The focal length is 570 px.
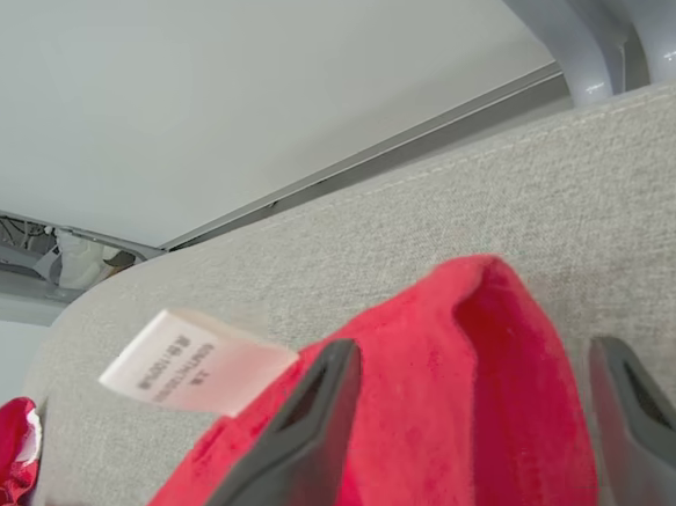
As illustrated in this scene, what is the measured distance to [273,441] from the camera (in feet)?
0.277

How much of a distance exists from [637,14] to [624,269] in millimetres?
332

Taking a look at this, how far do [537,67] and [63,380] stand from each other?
1.484ft

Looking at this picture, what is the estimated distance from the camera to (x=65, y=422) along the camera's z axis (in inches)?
16.65

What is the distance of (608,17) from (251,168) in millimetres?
479

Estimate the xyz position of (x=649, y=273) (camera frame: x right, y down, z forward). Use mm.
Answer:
(71, 4, 122)

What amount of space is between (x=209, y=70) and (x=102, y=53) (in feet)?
0.324

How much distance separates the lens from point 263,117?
0.657 meters

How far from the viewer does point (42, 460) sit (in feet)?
1.413

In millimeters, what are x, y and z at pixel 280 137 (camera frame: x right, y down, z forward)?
(-61, -129, 688)

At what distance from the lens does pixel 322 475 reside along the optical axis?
0.085 meters

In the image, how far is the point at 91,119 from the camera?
72.1 centimetres

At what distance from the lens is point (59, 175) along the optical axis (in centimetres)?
85.7

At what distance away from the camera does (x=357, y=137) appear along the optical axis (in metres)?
0.662

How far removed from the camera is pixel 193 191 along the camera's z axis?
0.841 m

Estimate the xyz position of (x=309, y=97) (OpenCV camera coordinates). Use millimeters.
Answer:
(-25, -153, 607)
